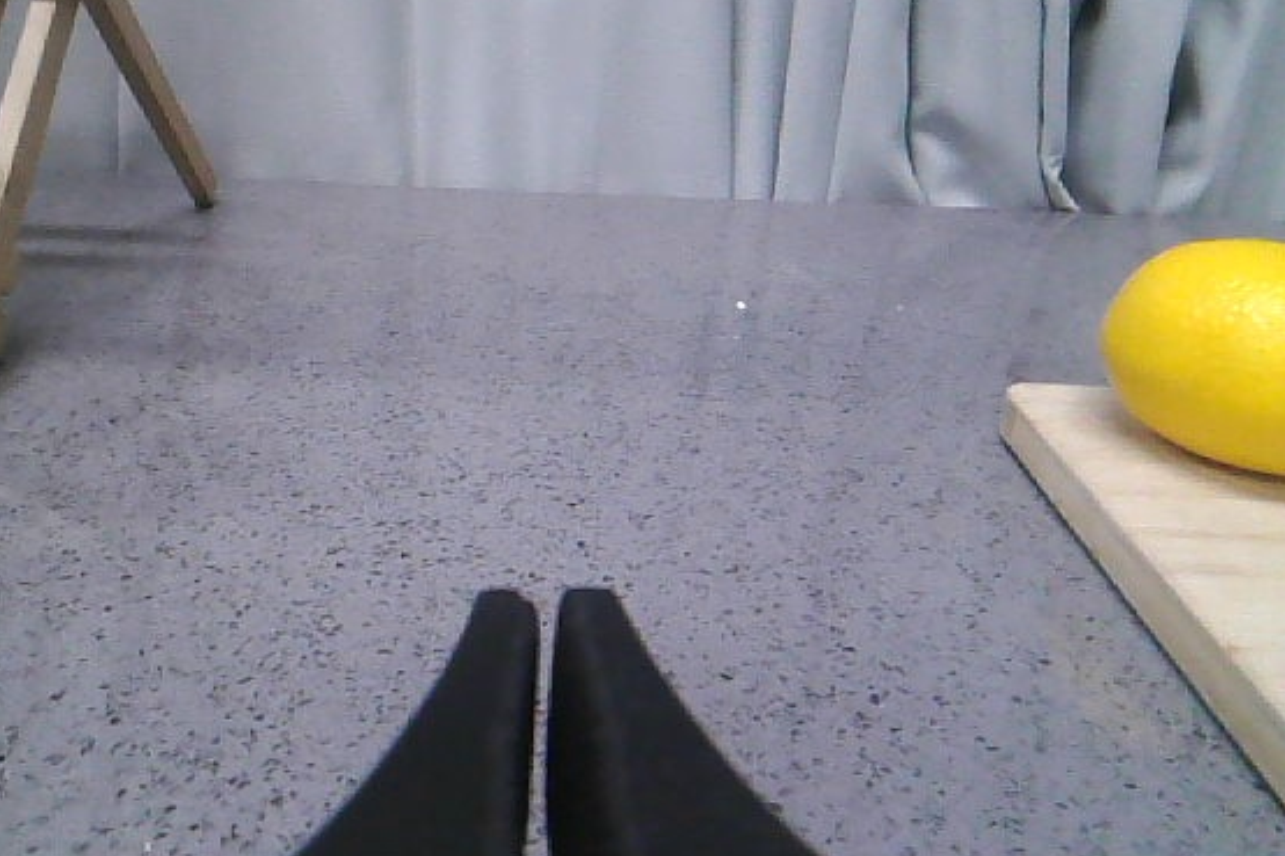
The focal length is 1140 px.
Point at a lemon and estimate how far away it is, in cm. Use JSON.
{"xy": [1202, 353], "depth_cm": 31.3}
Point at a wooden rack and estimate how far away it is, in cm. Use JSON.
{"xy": [19, 112], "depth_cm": 42.2}
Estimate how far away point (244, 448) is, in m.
0.369
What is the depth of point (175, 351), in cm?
44.5
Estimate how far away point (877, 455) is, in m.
0.379
